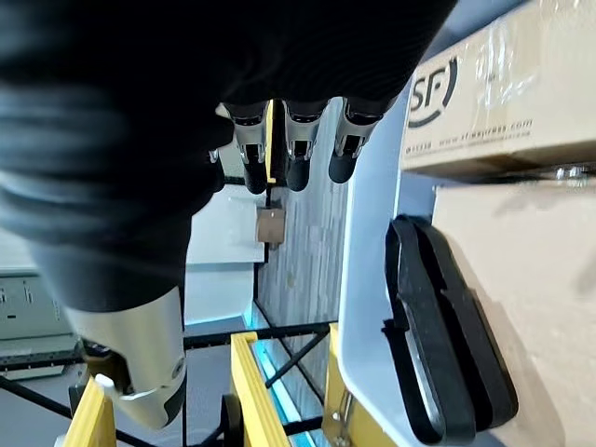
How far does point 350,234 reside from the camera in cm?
44.7

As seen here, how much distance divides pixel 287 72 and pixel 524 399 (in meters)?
0.37

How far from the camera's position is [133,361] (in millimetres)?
75

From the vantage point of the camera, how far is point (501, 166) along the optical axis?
11.21 inches

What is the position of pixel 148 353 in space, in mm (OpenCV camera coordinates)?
(-35, 30, 76)

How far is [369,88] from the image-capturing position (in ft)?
0.27

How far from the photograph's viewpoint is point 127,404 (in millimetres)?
82

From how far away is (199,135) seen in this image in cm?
5.9

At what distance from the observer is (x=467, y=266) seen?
0.34 metres

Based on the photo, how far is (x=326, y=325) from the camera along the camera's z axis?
1.04 meters

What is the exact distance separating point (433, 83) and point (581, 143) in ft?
0.50

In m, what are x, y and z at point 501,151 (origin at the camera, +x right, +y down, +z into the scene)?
(0.187, -0.074, 0.253)

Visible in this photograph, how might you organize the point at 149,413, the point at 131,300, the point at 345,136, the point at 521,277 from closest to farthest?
1. the point at 131,300
2. the point at 149,413
3. the point at 345,136
4. the point at 521,277

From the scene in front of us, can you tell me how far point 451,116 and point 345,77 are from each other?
0.28 m

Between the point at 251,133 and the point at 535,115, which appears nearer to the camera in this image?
the point at 251,133

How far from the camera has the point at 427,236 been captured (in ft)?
1.17

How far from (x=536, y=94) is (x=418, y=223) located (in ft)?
0.58

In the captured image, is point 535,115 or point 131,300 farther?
point 535,115

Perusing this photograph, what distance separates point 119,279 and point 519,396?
1.248 ft

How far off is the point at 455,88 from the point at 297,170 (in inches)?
8.66

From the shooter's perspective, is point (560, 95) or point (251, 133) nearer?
point (251, 133)

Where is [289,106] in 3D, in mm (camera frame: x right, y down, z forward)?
(2, -55, 123)

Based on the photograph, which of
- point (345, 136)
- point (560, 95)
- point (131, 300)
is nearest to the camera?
point (131, 300)
